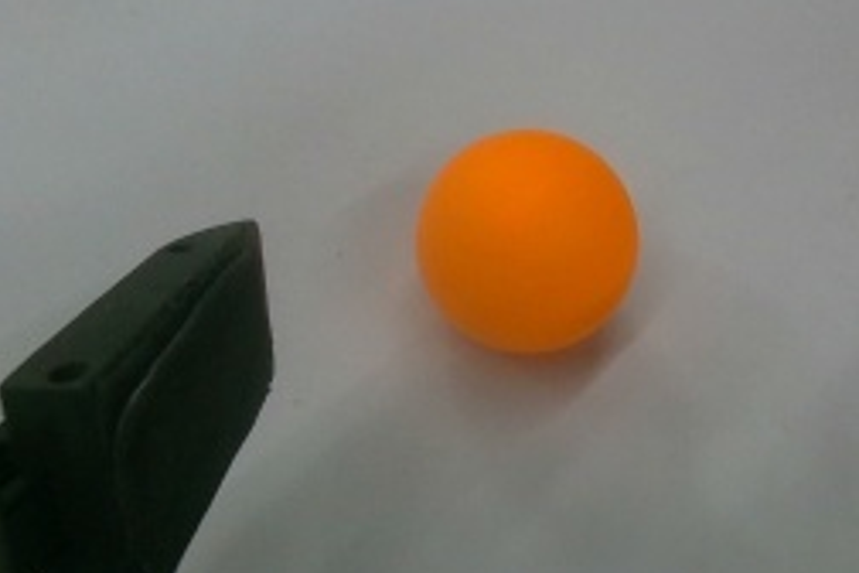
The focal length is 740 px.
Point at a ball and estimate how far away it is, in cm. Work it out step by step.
Pixel: (530, 243)
Opposite edges: (528, 131), (528, 356)
Span in pixels = 356 - 131 = 225 px
True span ≈ 3.9 cm
Depth = focal length * true span / span in pixels = 740 * 3.9 / 225 = 12.8 cm
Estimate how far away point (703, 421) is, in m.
0.140
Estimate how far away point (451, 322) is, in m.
0.133
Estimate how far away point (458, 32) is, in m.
0.194
